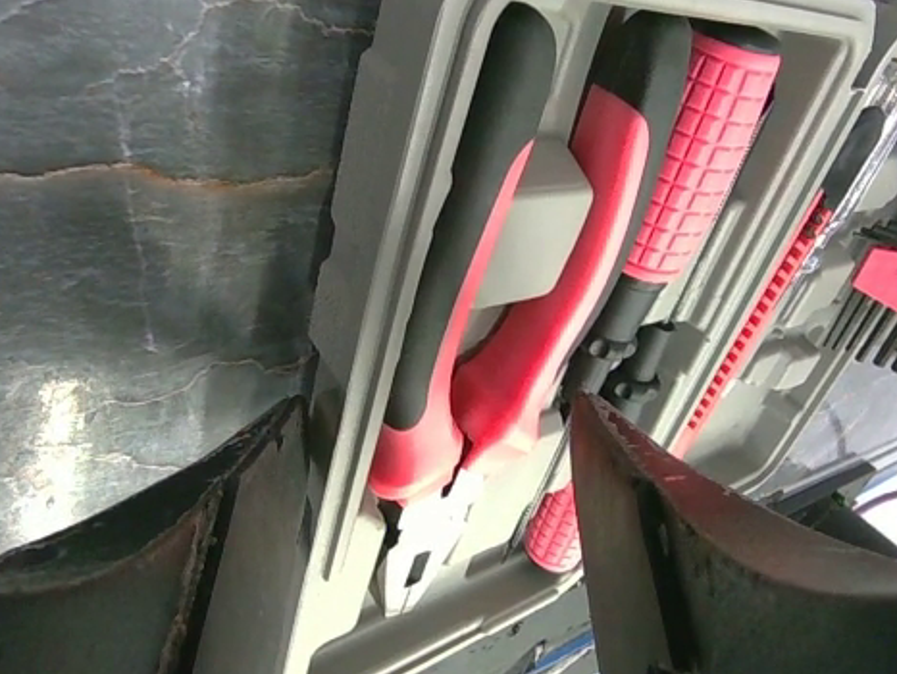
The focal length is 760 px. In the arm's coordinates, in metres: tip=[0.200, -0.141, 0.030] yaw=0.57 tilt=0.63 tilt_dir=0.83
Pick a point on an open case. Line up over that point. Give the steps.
Open case: pixel (399, 143)
Going straight down, the gripper lands at: (438, 417)
Offset right in the image: about -0.007 m
Offset up in the image: about 0.063 m
Image right, in the arm's axes = (cos(yaw), sin(yaw)) = (cos(0.57), sin(0.57)) = (0.842, 0.540)
Image up, in the arm's axes = (-sin(yaw), cos(yaw)) = (-0.540, 0.842)
Move = offset right * image right + offset up * image up = -0.007 * (0.842, 0.540) + 0.063 * (-0.540, 0.842) = (-0.040, 0.049) m
Goal = tip + move = (0.200, -0.141) + (-0.040, 0.049) = (0.160, -0.092) m
Distance to move = sqrt((-0.040)^2 + 0.049^2) = 0.063 m
Lined up before the move (within 0.02 m)? 0.063 >= 0.02, so no
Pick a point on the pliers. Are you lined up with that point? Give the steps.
Pliers: pixel (430, 441)
Going straight down, the gripper lands at: (438, 417)
Offset right in the image: about -0.003 m
Offset up in the image: about -0.004 m
Image right, in the arm's axes = (cos(yaw), sin(yaw)) = (cos(0.57), sin(0.57)) = (0.842, 0.540)
Image up, in the arm's axes = (-sin(yaw), cos(yaw)) = (-0.540, 0.842)
Move = offset right * image right + offset up * image up = -0.003 * (0.842, 0.540) + (-0.004) * (-0.540, 0.842) = (0.000, -0.005) m
Goal = tip + move = (0.200, -0.141) + (0.000, -0.005) = (0.200, -0.146) m
Distance to move = sqrt(0.000^2 + (-0.005)^2) = 0.005 m
Lined up (within 0.02 m)? 0.005 < 0.02, so yes
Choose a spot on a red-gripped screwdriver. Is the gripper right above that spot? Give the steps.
Red-gripped screwdriver: pixel (697, 143)
Going straight down, the gripper lands at: (438, 417)
Offset right in the image: about 0.064 m
Offset up in the image: about 0.040 m
Image right, in the arm's axes = (cos(yaw), sin(yaw)) = (cos(0.57), sin(0.57)) = (0.842, 0.540)
Image up, in the arm's axes = (-sin(yaw), cos(yaw)) = (-0.540, 0.842)
Move = offset right * image right + offset up * image up = 0.064 * (0.842, 0.540) + 0.040 * (-0.540, 0.842) = (0.032, 0.068) m
Goal = tip + move = (0.200, -0.141) + (0.032, 0.068) = (0.232, -0.073) m
Distance to move = sqrt(0.032^2 + 0.068^2) = 0.075 m
Lined up (within 0.02 m)? 0.075 >= 0.02, so no
